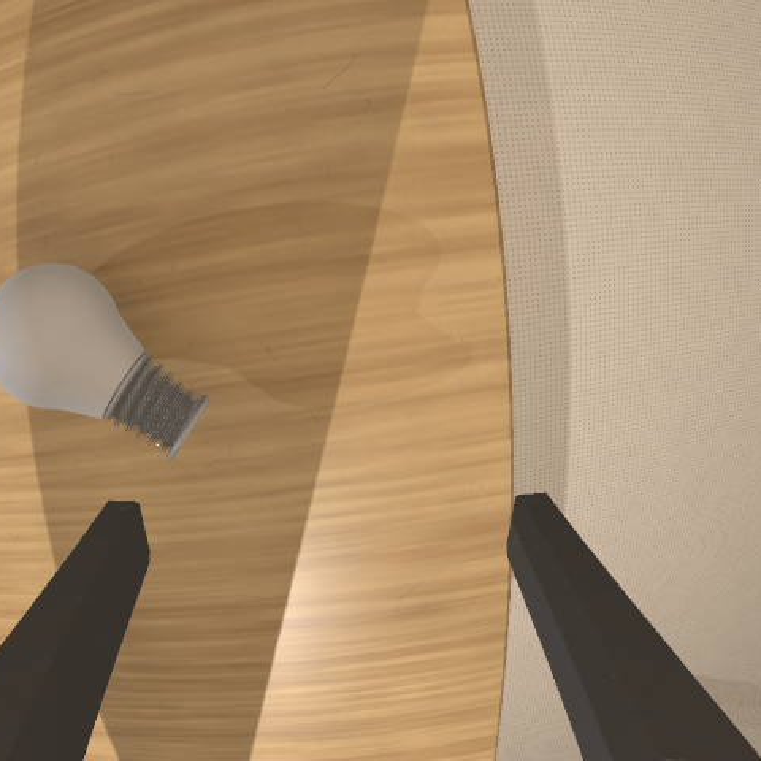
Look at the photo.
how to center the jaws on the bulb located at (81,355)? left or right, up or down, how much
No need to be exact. Adjust 7 centimetres to the left and 2 centimetres up.
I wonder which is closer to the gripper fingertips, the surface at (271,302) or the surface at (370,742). It's the surface at (271,302) that's closer.
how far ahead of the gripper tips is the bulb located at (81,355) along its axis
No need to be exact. 5 centimetres.
